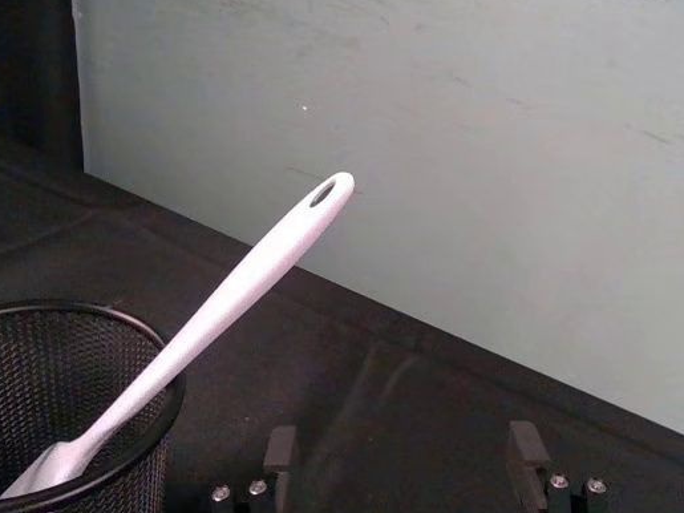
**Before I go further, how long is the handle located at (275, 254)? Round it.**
12 cm

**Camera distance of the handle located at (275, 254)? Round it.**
15 cm

